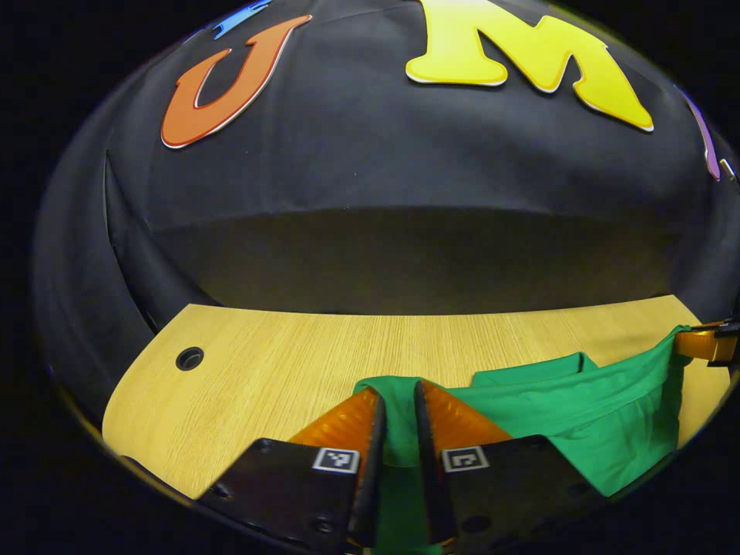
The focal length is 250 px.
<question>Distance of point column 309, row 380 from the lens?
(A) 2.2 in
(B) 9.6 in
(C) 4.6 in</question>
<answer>B</answer>
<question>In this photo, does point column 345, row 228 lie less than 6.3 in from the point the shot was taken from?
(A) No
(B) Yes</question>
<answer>A</answer>
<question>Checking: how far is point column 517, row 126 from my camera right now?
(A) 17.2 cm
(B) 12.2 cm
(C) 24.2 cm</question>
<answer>A</answer>
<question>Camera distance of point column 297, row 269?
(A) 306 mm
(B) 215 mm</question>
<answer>A</answer>
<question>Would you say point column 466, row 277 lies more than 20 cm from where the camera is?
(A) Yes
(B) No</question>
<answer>A</answer>
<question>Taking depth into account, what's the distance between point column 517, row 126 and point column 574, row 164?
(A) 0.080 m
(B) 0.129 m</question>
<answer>A</answer>
